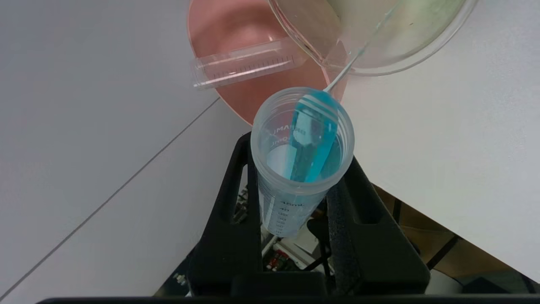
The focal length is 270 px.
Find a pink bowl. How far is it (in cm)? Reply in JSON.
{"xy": [231, 24], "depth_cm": 26.1}
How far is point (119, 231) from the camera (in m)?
0.418
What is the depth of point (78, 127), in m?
0.275
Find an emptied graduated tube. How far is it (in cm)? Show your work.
Position in the image: (224, 69)
Opposite edges: (245, 47), (252, 78)
Size in pixels = sqrt((252 - 245)^2 + (78 - 47)^2) = 32 px
Actual size: about 2.9 cm
Distance = focal length * actual size / size in pixels = 270 * 2.9 / 32 = 24.5 cm
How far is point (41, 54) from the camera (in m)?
0.217
